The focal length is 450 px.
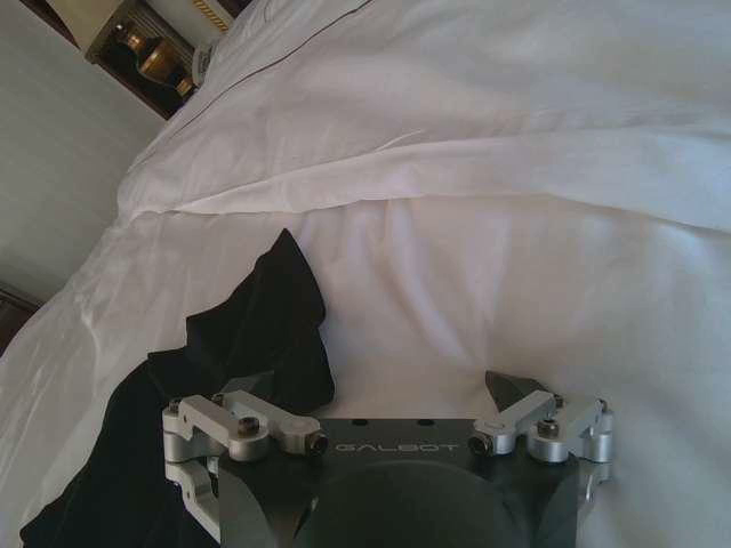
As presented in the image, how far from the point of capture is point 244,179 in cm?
45.6

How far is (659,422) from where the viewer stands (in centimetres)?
14.8

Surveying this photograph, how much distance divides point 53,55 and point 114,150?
663mm

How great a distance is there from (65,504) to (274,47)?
551 millimetres

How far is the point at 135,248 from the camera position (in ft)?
2.474

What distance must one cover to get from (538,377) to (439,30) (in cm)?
22.5

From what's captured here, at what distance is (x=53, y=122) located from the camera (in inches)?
115.30

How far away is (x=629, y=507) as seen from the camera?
145 mm

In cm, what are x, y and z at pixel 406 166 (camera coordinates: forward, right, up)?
(25.4, 2.6, 6.3)

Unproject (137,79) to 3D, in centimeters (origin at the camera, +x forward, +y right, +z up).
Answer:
(309.4, -155.9, 138.5)

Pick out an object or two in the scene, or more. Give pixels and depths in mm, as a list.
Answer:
- white sheet [480,274]: 220 mm

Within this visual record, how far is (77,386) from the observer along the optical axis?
0.575 meters

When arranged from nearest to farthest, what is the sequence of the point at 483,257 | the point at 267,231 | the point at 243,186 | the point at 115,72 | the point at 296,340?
the point at 483,257 < the point at 296,340 < the point at 267,231 < the point at 243,186 < the point at 115,72

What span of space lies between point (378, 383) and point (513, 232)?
0.102 meters

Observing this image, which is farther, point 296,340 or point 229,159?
point 229,159

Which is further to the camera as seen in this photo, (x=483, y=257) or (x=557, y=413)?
(x=483, y=257)

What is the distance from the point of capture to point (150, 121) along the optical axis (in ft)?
10.725

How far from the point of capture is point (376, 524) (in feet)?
0.304
